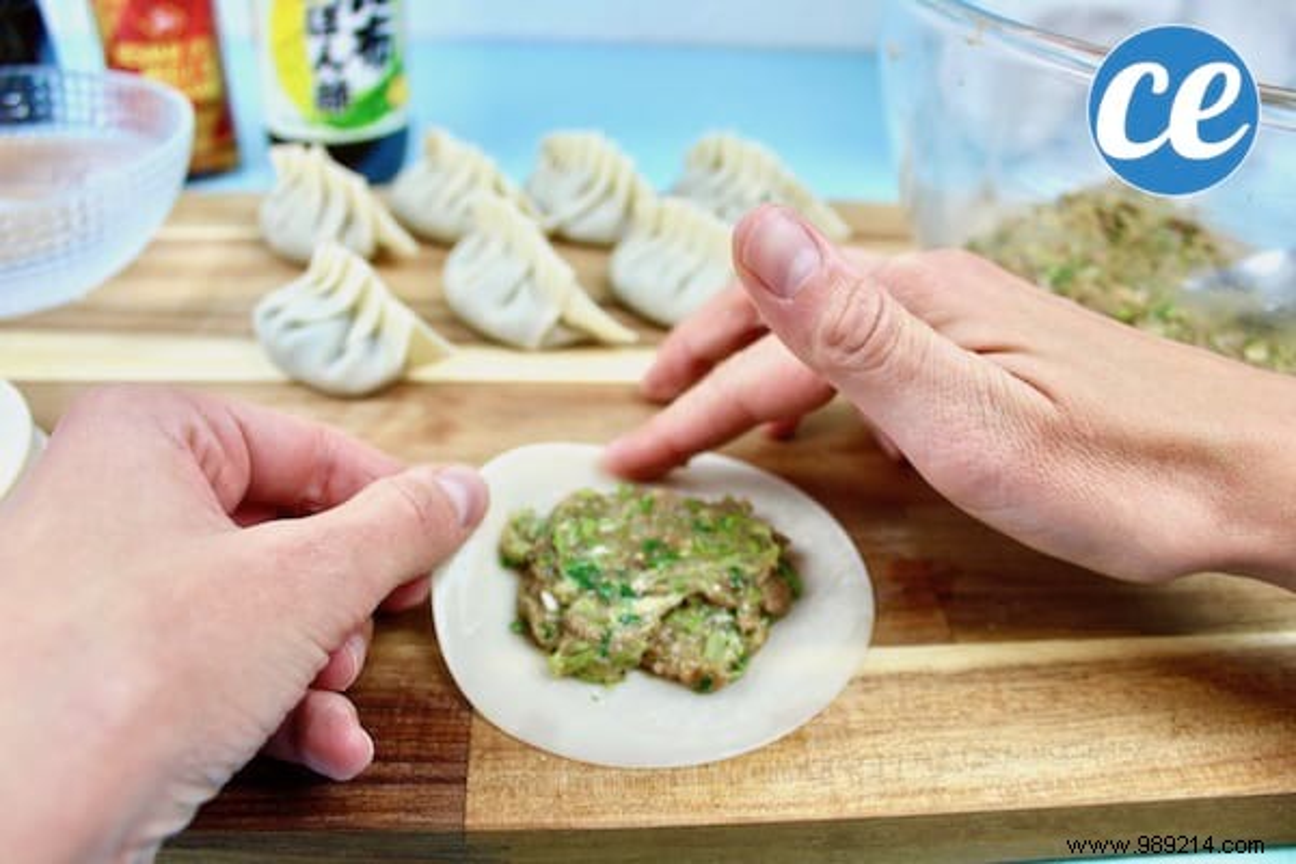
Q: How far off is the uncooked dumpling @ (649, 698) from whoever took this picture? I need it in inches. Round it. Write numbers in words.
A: Fourteen inches
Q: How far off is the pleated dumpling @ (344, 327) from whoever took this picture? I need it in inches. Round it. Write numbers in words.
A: Eighteen inches
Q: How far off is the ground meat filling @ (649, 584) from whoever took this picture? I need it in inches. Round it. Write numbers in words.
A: Fourteen inches
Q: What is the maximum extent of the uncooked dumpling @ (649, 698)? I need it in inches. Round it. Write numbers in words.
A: Four inches
